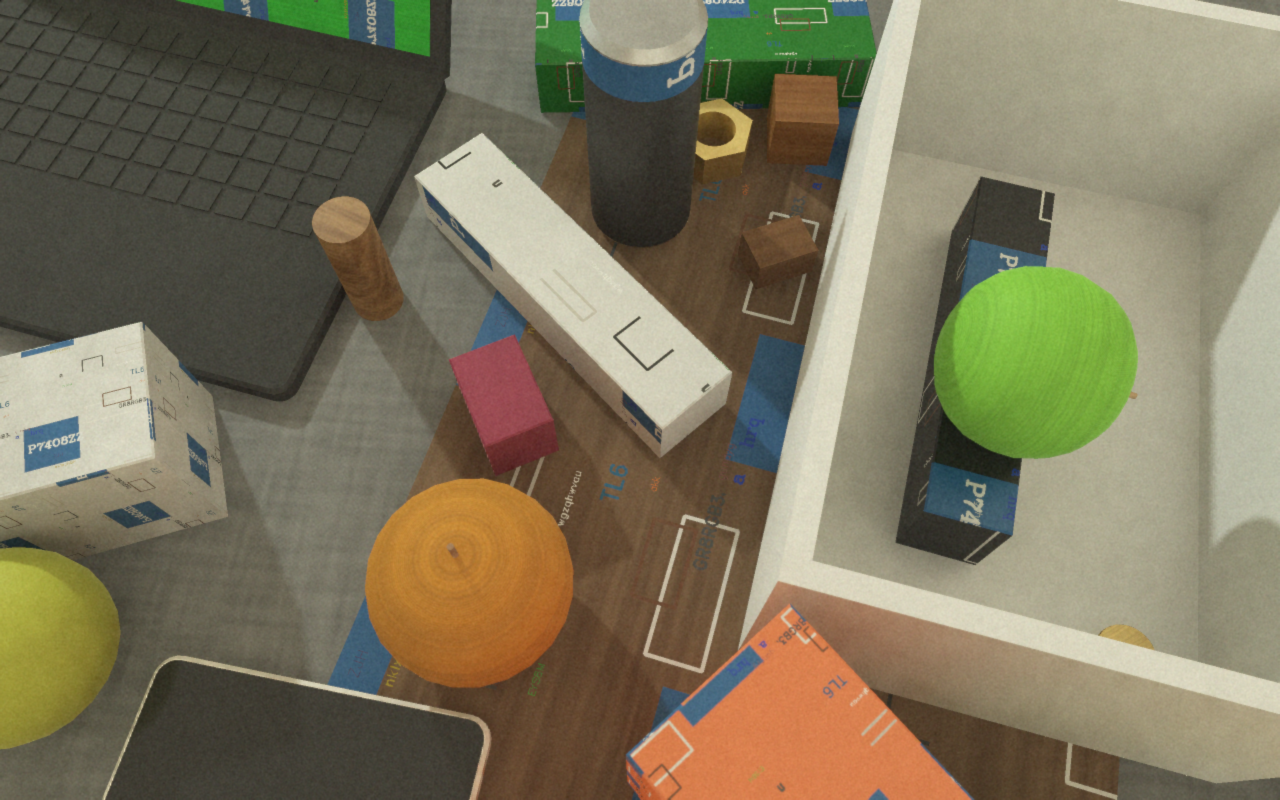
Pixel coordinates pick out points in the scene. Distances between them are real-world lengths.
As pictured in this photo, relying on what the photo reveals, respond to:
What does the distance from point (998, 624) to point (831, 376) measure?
96 mm

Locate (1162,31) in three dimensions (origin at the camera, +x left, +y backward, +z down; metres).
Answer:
(-0.232, -0.406, -0.163)

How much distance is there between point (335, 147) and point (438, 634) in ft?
0.957

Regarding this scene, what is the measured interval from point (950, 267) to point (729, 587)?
198 millimetres

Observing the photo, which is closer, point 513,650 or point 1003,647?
point 1003,647

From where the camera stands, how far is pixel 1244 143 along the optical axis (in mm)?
446

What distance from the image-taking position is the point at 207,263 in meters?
0.464

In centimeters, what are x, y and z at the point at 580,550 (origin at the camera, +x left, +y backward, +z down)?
(2.7, -41.3, 6.8)

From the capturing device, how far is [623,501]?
16.67 inches

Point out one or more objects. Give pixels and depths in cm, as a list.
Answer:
- block (505, 404): 40.4 cm
- nut (725, 130): 50.8 cm

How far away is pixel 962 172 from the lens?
0.505 meters

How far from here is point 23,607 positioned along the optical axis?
336 millimetres

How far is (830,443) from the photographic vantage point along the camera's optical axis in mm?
307

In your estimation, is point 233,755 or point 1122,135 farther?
point 1122,135

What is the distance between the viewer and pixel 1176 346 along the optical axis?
1.503 ft

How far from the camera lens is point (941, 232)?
487 millimetres

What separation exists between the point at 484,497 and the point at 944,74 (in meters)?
0.310

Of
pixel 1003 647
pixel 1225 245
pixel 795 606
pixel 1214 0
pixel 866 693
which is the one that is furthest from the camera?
pixel 1214 0
